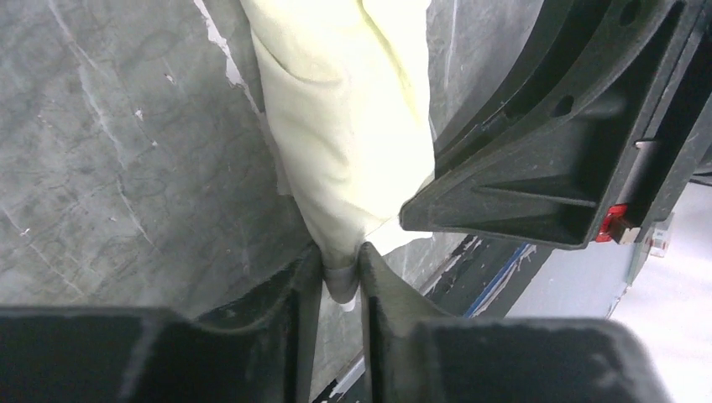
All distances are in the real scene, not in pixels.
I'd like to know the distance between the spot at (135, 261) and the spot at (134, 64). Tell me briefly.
~0.059 m
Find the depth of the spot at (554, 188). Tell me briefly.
0.151 m from the camera.
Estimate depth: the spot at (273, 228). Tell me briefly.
About 0.143 m from the camera.
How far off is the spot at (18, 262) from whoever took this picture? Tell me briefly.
Approximately 0.094 m.
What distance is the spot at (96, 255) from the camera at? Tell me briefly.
Maybe 0.105 m.
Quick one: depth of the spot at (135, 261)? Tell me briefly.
0.113 m.
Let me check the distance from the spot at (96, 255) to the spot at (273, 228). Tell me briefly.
Around 0.058 m, point to point.
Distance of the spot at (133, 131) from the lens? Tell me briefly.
0.103 m or so.
